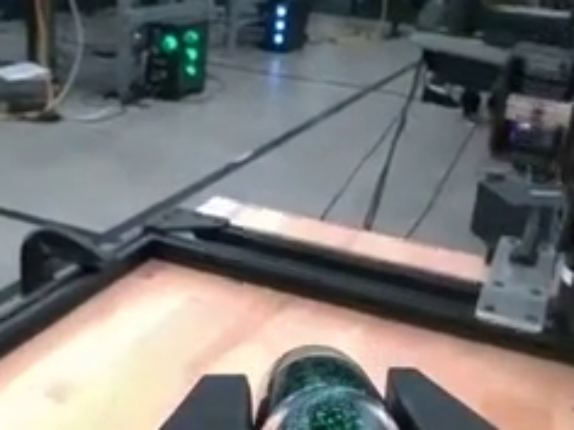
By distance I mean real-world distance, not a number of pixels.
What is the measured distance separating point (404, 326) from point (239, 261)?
14.8cm

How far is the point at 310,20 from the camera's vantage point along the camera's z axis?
6224 mm

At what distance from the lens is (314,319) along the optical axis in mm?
609

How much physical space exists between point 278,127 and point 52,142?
4.294 feet

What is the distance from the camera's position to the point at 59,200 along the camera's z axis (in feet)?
10.399

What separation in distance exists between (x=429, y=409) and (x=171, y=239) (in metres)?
0.603

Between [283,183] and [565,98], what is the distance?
326.5 cm

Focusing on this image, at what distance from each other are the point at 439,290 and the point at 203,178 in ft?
9.875

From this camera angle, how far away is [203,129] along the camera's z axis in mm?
4367

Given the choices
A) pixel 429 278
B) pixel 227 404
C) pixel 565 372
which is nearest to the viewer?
pixel 227 404

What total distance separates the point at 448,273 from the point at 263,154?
3.407m

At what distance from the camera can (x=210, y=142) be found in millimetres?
4175

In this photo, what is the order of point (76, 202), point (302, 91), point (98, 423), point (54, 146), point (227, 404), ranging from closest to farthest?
point (227, 404)
point (98, 423)
point (76, 202)
point (54, 146)
point (302, 91)

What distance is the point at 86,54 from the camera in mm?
5001

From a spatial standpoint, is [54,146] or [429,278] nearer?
[429,278]

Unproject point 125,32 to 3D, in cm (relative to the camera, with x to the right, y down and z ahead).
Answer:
(-98.1, -109.6, 478.0)

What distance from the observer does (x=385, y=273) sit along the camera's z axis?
26.06 inches

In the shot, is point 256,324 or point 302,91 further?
point 302,91

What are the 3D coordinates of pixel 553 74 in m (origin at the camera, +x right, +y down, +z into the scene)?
(0.131, -0.069, 0.398)

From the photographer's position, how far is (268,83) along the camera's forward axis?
542.4 centimetres

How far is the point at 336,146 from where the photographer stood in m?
4.315

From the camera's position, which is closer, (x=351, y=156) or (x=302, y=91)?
(x=351, y=156)

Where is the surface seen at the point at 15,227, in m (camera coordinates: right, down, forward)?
(-1.012, 0.046, 2.895)
